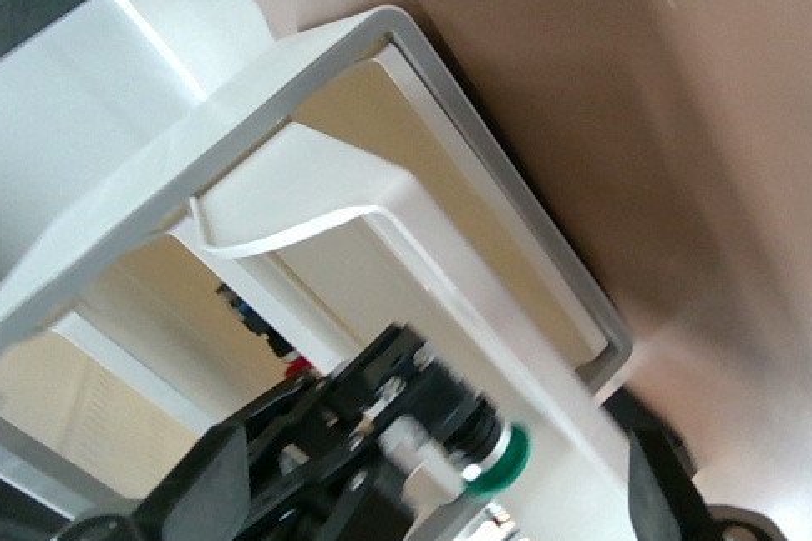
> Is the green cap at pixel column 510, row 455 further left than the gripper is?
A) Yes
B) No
B
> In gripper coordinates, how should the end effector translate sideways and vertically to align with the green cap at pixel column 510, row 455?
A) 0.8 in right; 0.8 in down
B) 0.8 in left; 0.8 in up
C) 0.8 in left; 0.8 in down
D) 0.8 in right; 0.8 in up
A
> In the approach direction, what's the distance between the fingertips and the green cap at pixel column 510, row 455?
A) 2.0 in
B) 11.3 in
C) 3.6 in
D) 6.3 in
A
